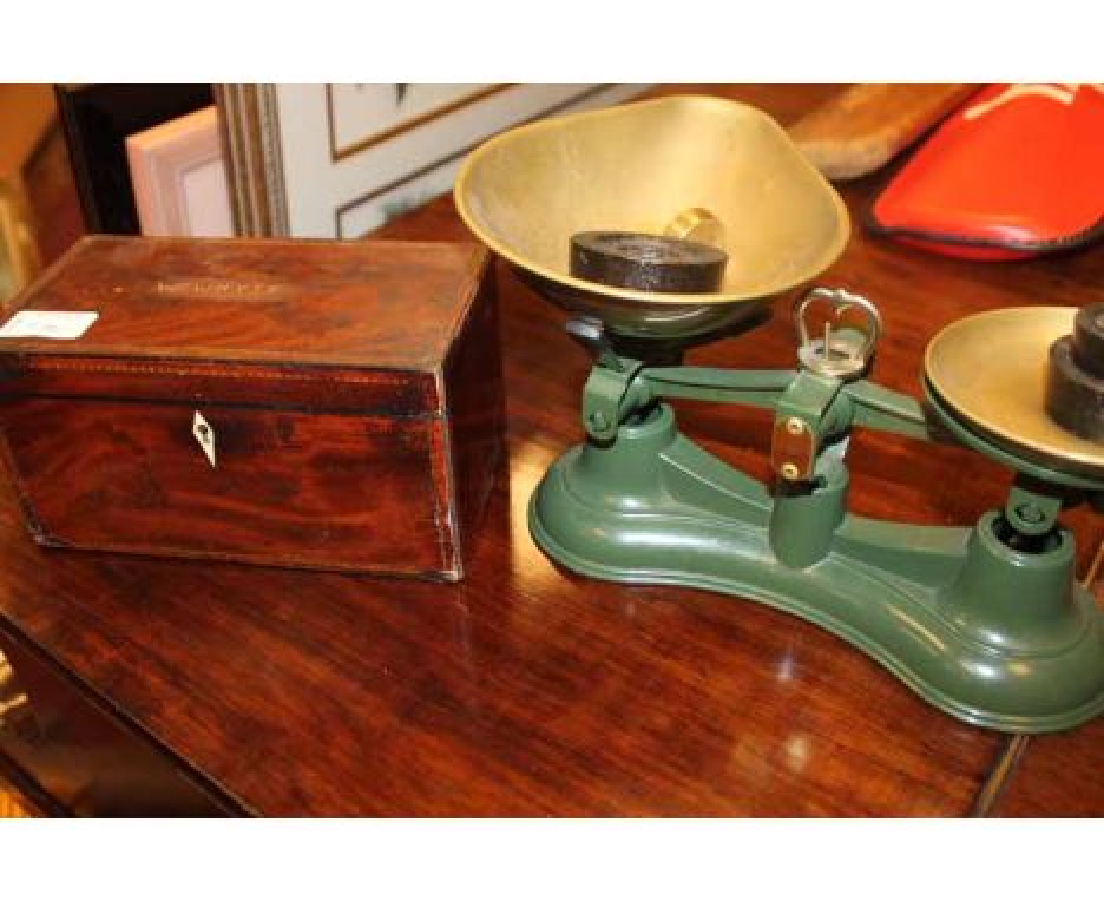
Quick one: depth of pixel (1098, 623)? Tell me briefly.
Estimated at 100.0 cm.
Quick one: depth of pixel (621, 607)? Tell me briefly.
Estimated at 106.3 cm.
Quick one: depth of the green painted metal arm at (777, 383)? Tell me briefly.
Estimated at 100.0 cm.
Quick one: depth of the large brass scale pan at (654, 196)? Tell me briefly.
Estimated at 112.2 cm.
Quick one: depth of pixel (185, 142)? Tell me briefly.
Estimated at 156.8 cm.
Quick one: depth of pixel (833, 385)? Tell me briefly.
Estimated at 97.1 cm.
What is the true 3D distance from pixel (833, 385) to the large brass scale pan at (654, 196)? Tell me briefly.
Around 21.1 cm, point to point.
